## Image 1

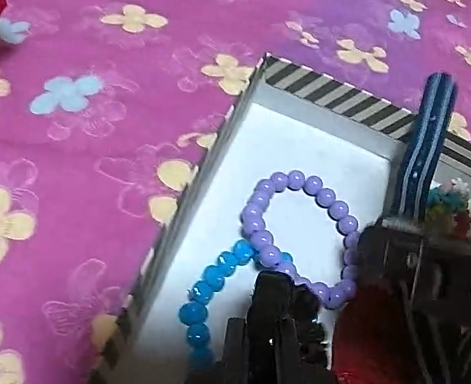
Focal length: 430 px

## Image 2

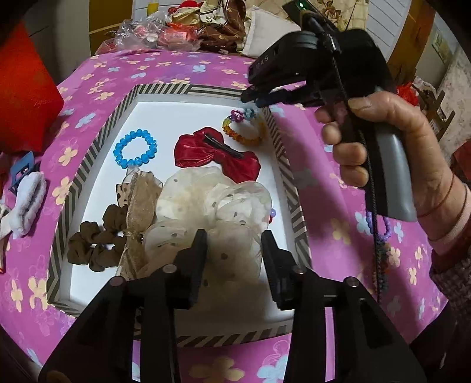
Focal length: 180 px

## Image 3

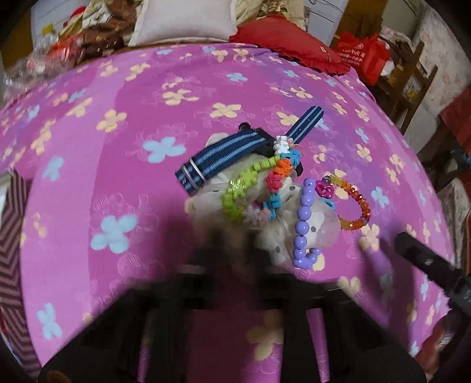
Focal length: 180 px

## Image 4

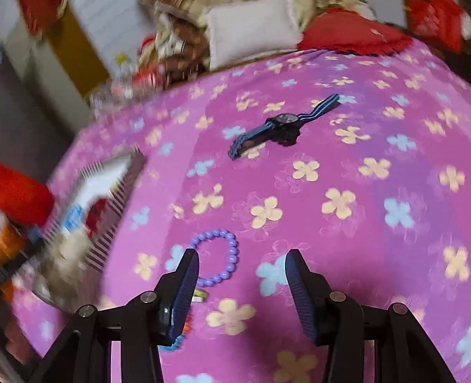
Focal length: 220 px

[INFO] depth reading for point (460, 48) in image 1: 38.8 centimeters
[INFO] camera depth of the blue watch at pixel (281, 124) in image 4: 31.8 centimeters
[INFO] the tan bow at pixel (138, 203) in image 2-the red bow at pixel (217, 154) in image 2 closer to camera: the tan bow
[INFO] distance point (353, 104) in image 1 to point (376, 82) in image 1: 9.1 centimeters
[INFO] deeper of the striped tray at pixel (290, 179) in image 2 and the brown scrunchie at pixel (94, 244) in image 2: the striped tray
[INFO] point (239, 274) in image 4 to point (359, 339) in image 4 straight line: 17.3 centimeters
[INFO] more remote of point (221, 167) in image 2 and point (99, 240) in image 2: point (221, 167) in image 2
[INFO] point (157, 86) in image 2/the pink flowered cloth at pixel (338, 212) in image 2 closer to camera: the pink flowered cloth at pixel (338, 212) in image 2
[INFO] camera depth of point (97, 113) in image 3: 17.8 centimeters
